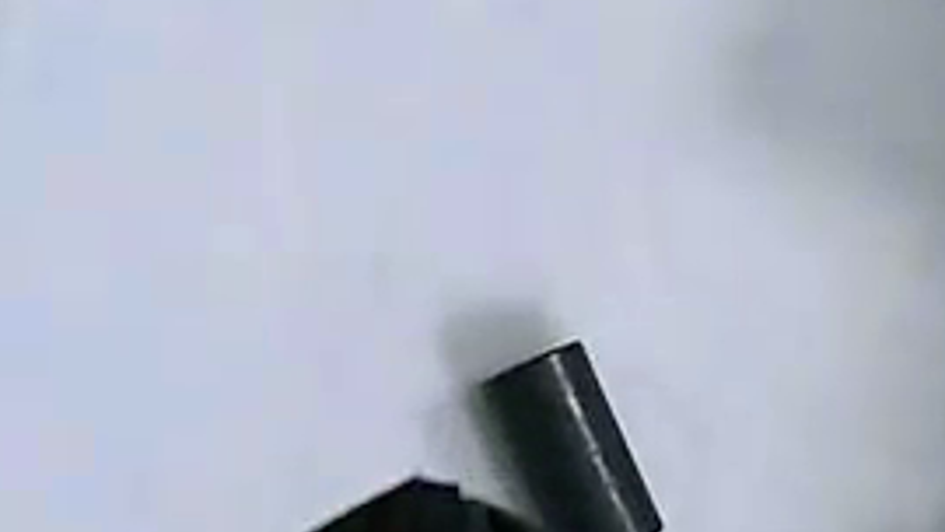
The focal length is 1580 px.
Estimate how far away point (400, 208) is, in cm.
26.3
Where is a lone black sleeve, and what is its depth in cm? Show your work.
Pixel: (572, 449)
Opposite edges: (529, 481), (620, 436)
Size in the image = sqrt((620 - 529)^2 + (481 - 436)^2) = 102 px
True size ≈ 1.6 cm
Depth = focal length * true size / size in the image = 1580 * 1.6 / 102 = 24.8 cm
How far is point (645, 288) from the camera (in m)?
0.267
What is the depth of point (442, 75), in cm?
26.7
